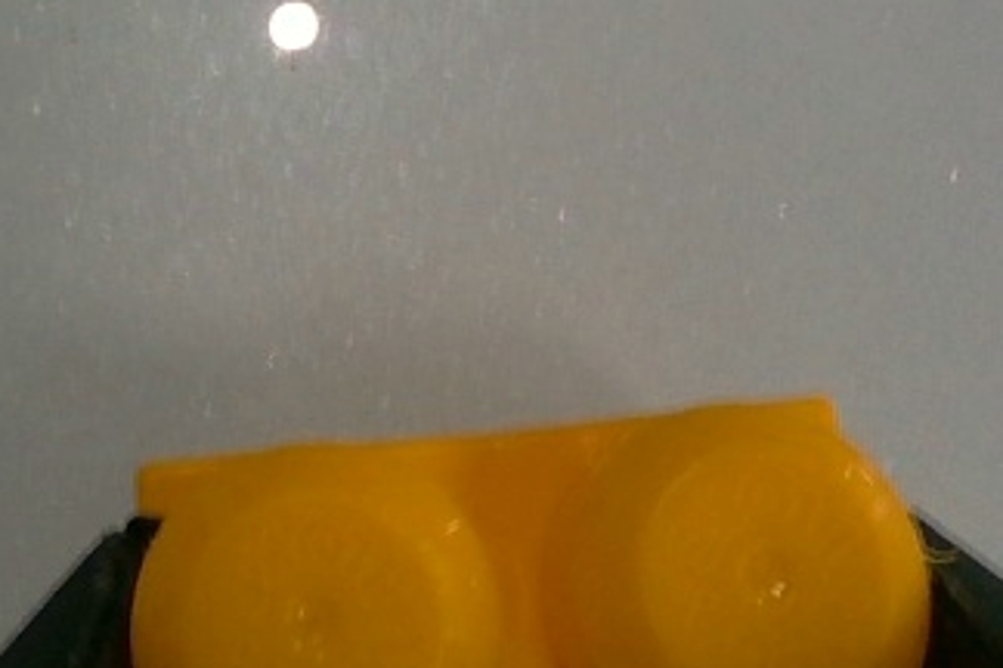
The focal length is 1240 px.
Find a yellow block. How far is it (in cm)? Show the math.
Pixel: (407, 629)
Edges: (133, 653), (928, 576)
Span in pixels = sqrt((928 - 133)^2 + (653 - 576)^2) = 799 px
Actual span ≈ 5.6 cm
Distance = focal length * actual span / span in pixels = 1240 * 5.6 / 799 = 8.7 cm
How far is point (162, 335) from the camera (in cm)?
15.2
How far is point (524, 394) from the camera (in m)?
0.149
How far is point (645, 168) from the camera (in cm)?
15.8
